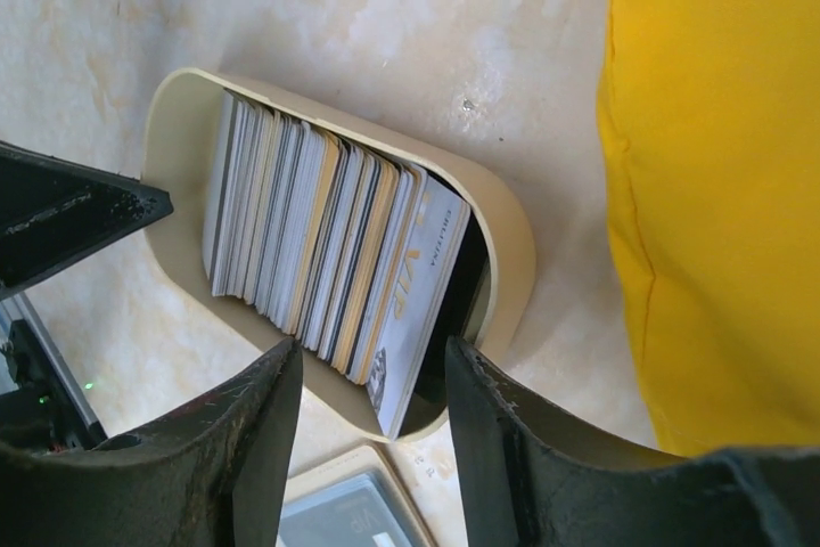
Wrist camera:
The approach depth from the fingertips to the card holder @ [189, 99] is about thirteen centimetres.
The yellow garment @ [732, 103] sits ten centimetres from the gripper's fingertips.
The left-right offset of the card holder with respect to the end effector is nine centimetres to the left.
